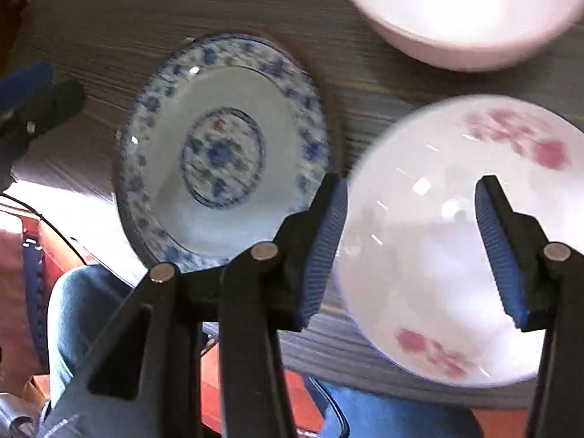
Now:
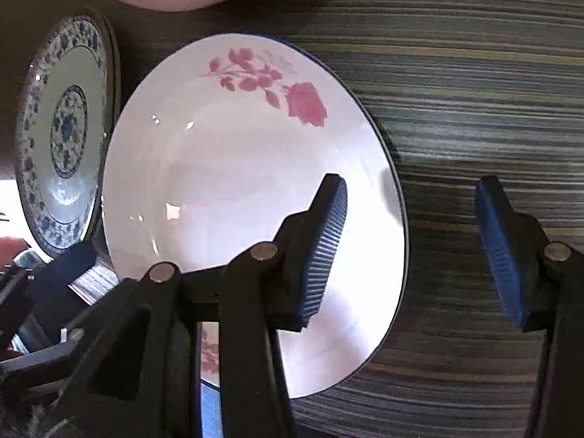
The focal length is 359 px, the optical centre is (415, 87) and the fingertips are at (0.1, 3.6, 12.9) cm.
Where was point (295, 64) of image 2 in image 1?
[552, 125]
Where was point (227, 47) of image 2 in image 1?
[487, 105]
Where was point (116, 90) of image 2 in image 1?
[336, 128]
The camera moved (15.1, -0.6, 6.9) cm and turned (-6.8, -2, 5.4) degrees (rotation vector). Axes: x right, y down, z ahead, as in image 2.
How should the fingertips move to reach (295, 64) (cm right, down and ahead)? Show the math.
Same point in image 1: (552, 125)
Lens distortion: too large to triangulate
Depth ≈ 13.7 cm
Right of the camera ≈ -4.8 cm
Down from the camera ≈ -0.9 cm
From the fingertips = (right, down, depth) − fingertips = (-4.8, -0.9, 13.7) − (0.1, 3.6, 12.9) = (-4.9, -4.5, 0.8) cm
Between the fingers? no
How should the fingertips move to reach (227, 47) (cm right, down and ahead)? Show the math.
Same point in image 1: (487, 105)
Lens distortion: too large to triangulate
Depth ≈ 14.2 cm
Right of the camera ≈ -8.3 cm
Down from the camera ≈ -1.8 cm
From the fingertips = (right, down, depth) − fingertips = (-8.3, -1.8, 14.2) − (0.1, 3.6, 12.9) = (-8.4, -5.4, 1.3) cm
Between the fingers? no
